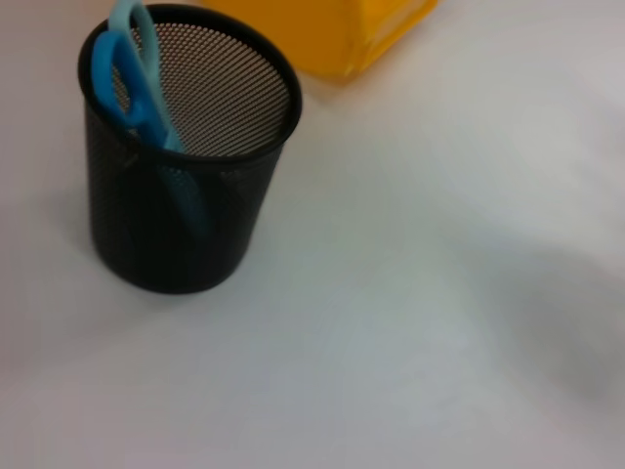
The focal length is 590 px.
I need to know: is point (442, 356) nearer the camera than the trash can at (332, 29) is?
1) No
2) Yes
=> 2
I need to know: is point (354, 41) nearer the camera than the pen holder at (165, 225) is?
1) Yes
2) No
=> 2
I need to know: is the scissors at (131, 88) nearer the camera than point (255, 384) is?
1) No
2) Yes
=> 2
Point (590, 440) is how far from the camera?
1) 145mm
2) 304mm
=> 2
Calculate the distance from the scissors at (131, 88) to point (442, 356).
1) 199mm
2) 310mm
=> 1
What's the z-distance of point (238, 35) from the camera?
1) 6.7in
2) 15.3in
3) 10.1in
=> 3
